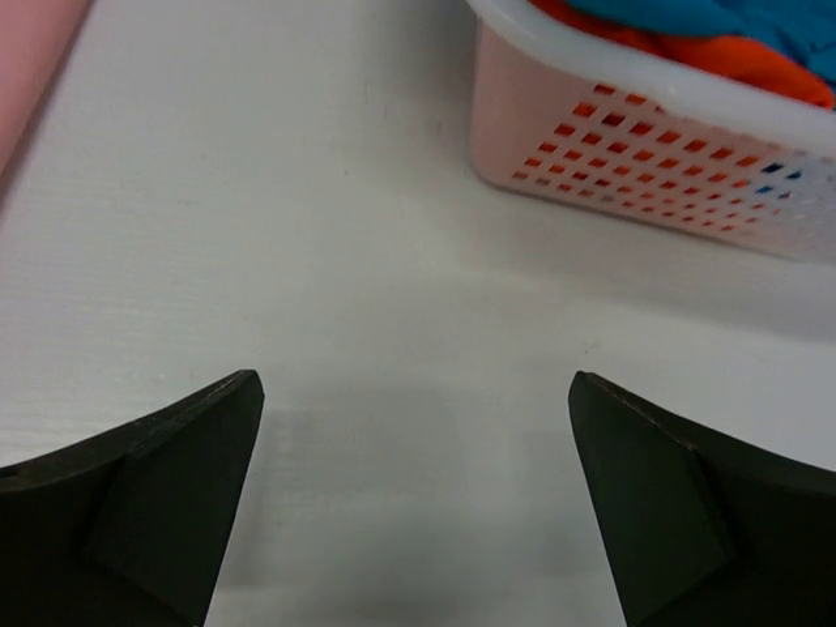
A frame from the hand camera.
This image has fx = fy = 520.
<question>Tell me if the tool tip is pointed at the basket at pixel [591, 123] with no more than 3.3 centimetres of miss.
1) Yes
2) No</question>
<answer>2</answer>
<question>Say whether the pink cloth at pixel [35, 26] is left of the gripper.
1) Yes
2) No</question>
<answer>1</answer>
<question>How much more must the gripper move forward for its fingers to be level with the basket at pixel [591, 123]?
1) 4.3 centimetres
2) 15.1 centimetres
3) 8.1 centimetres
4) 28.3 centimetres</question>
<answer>3</answer>
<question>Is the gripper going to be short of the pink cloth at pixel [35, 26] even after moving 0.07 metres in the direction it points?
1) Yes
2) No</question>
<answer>1</answer>
